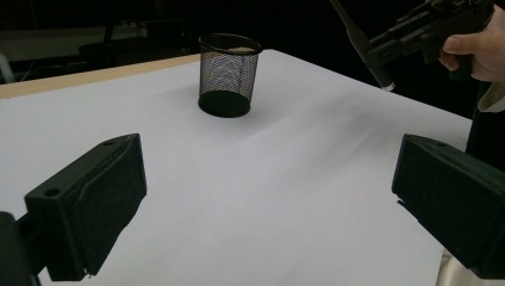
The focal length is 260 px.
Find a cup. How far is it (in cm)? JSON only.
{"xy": [225, 51], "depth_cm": 32.5}
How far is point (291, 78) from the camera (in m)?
0.570
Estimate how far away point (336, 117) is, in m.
0.443
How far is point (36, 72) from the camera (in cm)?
165.7
